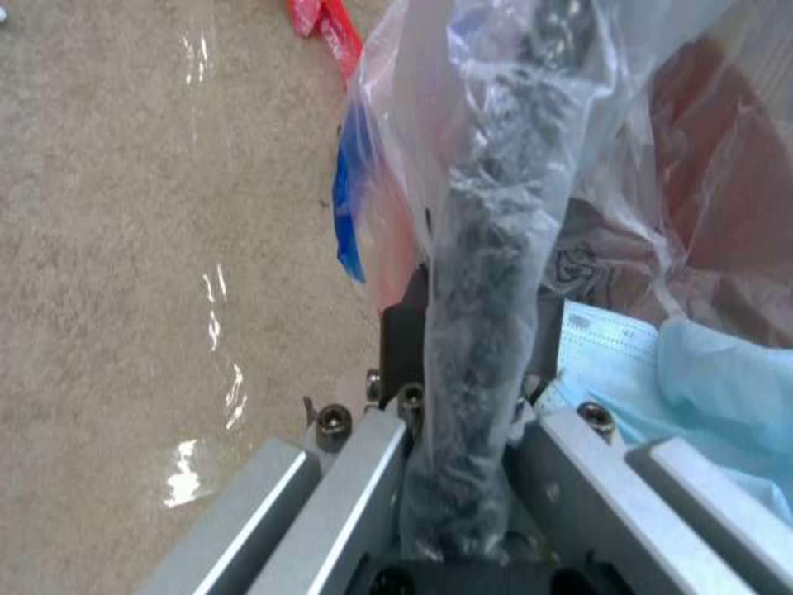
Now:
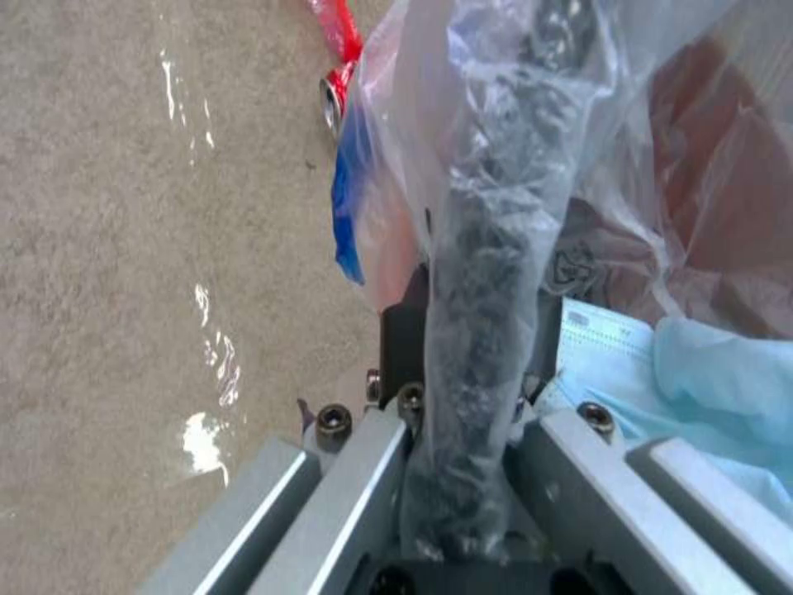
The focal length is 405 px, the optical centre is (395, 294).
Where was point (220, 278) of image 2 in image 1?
[233, 306]
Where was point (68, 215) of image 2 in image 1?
[90, 233]
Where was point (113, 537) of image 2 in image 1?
[116, 552]
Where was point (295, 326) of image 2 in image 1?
[302, 357]
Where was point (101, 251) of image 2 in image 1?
[119, 271]
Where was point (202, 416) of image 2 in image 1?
[209, 437]
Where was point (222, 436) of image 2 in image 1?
[227, 459]
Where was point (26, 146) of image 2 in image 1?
[53, 163]
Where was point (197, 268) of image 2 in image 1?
[211, 294]
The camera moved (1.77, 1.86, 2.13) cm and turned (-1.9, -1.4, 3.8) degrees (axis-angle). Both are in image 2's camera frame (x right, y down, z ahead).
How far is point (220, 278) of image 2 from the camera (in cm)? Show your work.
In image 1: (233, 306)
Lens distortion: small
Corrected for the turn = (233, 306) rotated by (1.9, 1.4, -3.8) degrees = (245, 303)
Shift in x = 245 - 220 = 25 px
Pixels from centre = 245 - 395 = -150 px
Depth = (focal length * move right - pixels from centre * move ahead) / shift = (405 * 1.77 - (-150) * 2.13) / 25 = (716.85 - (-319.5)) / 25 = 1036.35 / 25 = 41.5 cm
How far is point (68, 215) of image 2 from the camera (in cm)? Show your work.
In image 1: (90, 233)
Lens distortion: small, but non-square pixels can throw off triangulation
Depth ≈ 39.6 cm
